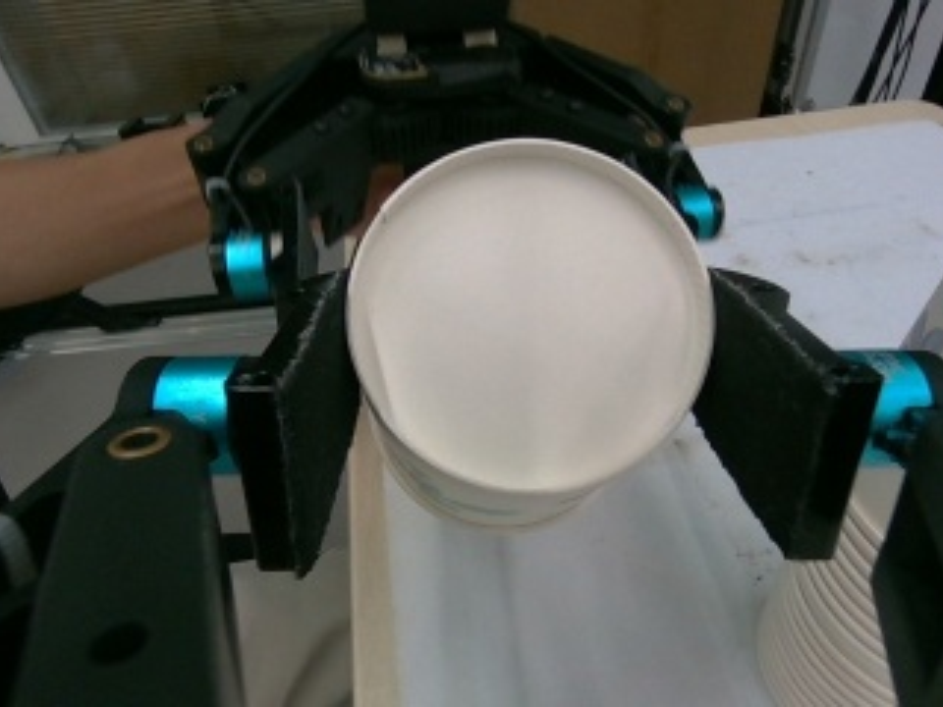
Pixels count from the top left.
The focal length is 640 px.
how wide is the smooth paper cup at (531, 299), more than 3 inches? -> no
Guess how far the smooth paper cup at (531, 299) is from the lens. -> approximately 3.9 inches
